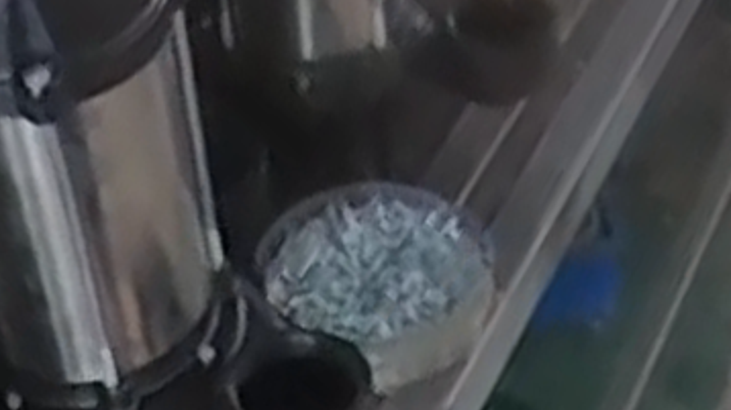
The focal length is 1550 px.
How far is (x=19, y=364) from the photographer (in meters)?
0.76

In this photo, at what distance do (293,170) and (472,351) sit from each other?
0.552ft

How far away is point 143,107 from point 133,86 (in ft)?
0.05

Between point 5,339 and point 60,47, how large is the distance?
187 millimetres

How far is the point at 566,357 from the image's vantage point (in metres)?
2.08

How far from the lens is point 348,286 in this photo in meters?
0.93

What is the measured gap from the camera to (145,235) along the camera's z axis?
74.7 cm

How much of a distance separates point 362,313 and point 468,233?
0.09m

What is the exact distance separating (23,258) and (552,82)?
45.9 centimetres

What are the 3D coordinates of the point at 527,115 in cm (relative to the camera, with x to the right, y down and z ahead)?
(11.0, -6.1, 105.4)

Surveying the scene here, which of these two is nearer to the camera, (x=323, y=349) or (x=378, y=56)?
(x=323, y=349)

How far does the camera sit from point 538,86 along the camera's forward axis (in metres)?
1.06

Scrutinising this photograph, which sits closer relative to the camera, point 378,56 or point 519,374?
point 378,56

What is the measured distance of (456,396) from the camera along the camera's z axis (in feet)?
2.93

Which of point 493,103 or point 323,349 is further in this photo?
point 493,103

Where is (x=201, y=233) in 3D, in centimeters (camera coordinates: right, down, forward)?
(-8.4, 1.5, 79.1)

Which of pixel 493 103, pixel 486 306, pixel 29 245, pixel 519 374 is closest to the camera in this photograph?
pixel 29 245

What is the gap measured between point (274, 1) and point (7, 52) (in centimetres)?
32.8

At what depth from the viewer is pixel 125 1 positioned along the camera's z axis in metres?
0.67

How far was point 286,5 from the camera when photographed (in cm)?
94.9

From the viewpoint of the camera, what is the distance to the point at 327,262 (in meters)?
0.95

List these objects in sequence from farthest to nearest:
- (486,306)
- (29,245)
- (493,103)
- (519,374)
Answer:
(519,374) → (493,103) → (486,306) → (29,245)

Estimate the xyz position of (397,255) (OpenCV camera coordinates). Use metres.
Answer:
(0.019, 0.031, 0.953)
